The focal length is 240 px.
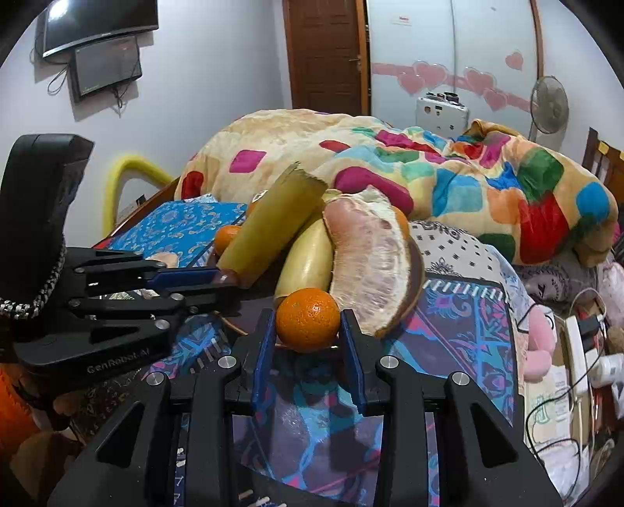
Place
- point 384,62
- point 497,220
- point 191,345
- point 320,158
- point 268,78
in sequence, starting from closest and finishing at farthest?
point 191,345 → point 497,220 → point 320,158 → point 384,62 → point 268,78

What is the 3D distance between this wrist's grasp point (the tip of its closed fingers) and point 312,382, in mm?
46

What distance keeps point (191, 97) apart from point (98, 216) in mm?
987

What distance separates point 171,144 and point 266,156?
43.44 inches

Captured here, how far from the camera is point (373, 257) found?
144mm

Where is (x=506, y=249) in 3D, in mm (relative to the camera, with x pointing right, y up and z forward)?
(396, 19, 350)

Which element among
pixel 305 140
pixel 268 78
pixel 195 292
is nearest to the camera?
pixel 195 292

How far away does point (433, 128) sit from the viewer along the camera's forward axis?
4.132 feet

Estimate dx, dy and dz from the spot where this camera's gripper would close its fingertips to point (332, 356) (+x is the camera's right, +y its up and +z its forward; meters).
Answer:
(0.018, -0.031, 0.027)

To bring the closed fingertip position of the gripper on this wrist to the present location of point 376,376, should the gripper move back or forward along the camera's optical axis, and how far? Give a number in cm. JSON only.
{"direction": "back", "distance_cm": 5.6}

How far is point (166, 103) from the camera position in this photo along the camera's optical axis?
1073 millimetres

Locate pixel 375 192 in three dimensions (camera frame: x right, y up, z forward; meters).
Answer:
(0.055, 0.051, 0.178)

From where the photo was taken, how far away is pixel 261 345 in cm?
9.0

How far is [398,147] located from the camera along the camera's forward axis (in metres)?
0.74

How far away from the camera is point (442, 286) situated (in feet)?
0.63

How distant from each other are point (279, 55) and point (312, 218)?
2.88 metres

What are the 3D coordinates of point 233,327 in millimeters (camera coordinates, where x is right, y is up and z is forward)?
(-48, -46, 153)

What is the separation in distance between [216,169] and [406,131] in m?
0.77

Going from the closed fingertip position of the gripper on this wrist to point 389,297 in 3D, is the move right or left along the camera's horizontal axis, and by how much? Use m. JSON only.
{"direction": "right", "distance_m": 0.047}

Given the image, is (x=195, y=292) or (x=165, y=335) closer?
(x=165, y=335)

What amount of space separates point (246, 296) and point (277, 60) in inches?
113.03

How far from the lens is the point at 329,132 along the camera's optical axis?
725 mm

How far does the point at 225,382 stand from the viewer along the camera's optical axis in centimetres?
6.9

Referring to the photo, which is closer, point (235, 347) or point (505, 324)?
point (235, 347)

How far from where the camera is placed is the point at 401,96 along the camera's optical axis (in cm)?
148.5

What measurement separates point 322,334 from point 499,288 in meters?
0.20

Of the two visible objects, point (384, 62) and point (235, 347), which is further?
point (384, 62)
